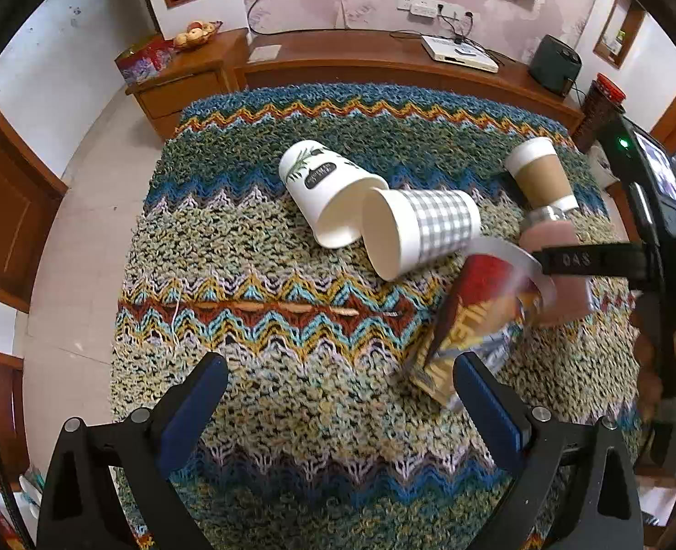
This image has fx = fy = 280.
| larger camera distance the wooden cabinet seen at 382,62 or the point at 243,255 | wooden cabinet seen at 382,62 |
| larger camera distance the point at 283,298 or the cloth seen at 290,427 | point at 283,298 |
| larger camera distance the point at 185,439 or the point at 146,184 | point at 146,184 |
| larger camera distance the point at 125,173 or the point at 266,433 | point at 125,173 |
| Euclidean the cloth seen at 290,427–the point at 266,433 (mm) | 22 |
